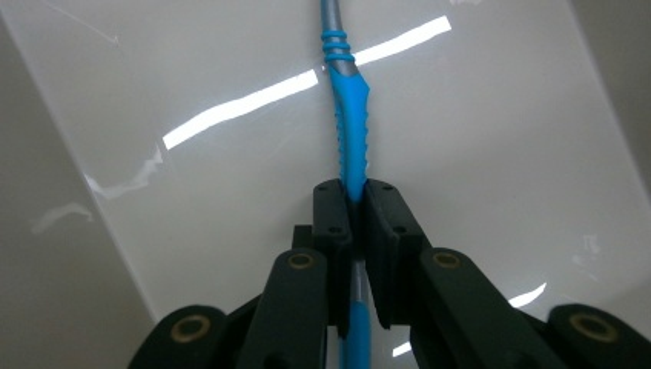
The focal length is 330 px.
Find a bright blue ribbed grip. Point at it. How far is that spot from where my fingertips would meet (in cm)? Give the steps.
Where the fingertips would meet: pixel (353, 207), depth ≈ 11.4 cm
Bright blue ribbed grip: pixel (349, 85), depth ≈ 8.5 cm
Forward = object depth - fingertip depth = 8.5 - 11.4 = -2.9 cm
Right of the fingertips ≈ -0.3 cm
Down from the fingertips ≈ -3.3 cm
Total distance = √(forward² + right² + down²) = √((-2.9)² + (-0.3)² + (-3.3)²) = 4.4 cm
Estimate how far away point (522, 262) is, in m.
0.116
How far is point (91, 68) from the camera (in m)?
0.110
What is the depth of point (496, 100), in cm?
11.3
